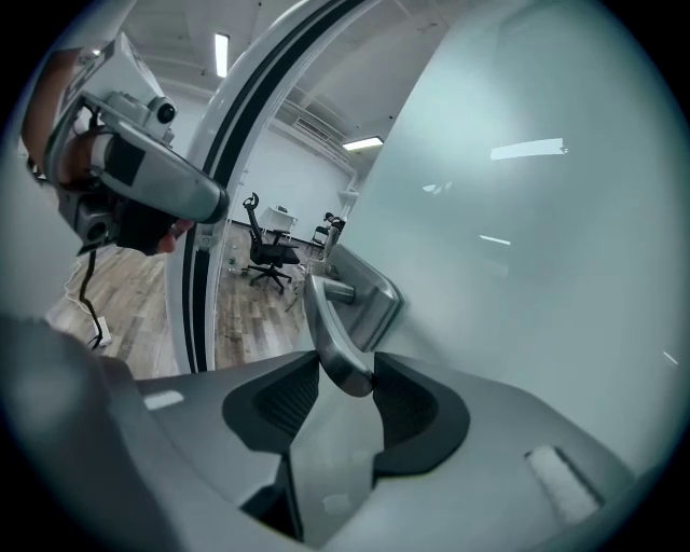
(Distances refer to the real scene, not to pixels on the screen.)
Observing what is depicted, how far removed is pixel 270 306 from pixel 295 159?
12.826ft

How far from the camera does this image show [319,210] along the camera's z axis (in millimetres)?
4514

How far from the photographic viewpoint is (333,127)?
3142 mm

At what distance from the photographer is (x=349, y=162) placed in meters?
4.08

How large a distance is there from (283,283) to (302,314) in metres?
0.71

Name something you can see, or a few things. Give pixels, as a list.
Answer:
- door handle (330, 334)

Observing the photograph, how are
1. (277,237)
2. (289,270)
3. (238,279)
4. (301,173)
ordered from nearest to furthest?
(238,279), (277,237), (289,270), (301,173)

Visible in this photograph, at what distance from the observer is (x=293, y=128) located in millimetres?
3062

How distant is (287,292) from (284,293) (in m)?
0.06

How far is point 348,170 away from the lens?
4280 mm

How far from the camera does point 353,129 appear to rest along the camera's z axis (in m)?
3.05

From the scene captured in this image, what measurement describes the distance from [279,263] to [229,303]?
2.642ft

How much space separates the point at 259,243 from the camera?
1.84 metres

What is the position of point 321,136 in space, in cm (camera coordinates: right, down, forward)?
(-61.5, -336.1, 329.3)

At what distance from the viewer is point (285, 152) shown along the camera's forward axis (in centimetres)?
343.9

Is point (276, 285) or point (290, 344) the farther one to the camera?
point (276, 285)

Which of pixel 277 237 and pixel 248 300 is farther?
pixel 277 237

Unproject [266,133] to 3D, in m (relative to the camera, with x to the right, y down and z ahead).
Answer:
(-1.966, -3.434, 3.023)
